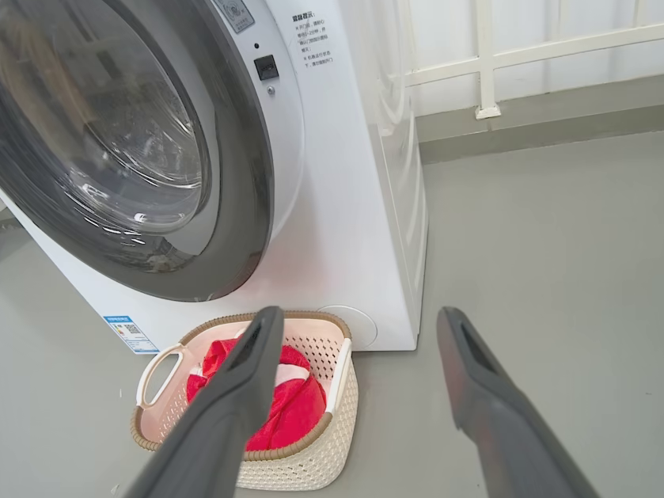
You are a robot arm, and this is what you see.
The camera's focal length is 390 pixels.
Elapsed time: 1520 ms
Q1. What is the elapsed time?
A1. 1520 ms

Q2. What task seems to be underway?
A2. Doing laundry

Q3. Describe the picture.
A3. A gripper reaches toward a basket holding red fabric, in front of a white front-loading washing machine on a gray floor with a white railing behind.

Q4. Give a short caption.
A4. A gripper above a laundry basket beside a white washing machine.

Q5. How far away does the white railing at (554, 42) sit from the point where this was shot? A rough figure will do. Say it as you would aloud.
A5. One hundred ten centimetres.

